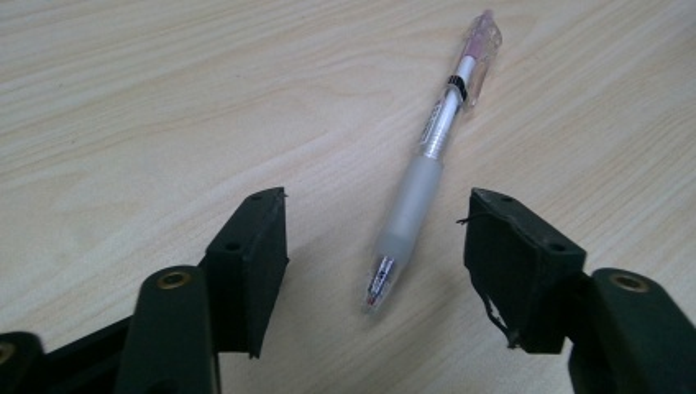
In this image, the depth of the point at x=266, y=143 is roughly 13.5 centimeters.
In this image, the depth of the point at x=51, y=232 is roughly 11.4 centimeters.
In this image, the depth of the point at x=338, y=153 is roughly 13.5 centimeters.
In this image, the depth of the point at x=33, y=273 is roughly 10.7 centimeters.
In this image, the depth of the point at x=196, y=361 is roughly 5.0 centimeters.
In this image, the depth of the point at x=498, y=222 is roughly 8.1 centimeters.
